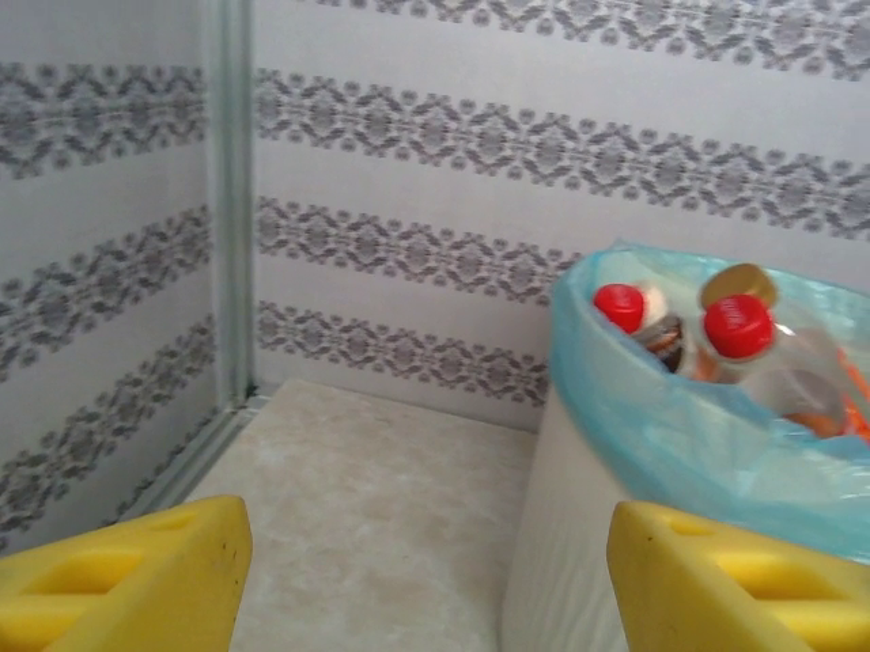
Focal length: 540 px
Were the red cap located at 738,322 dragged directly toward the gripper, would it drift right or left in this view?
Left

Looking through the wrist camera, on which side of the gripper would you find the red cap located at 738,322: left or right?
Right

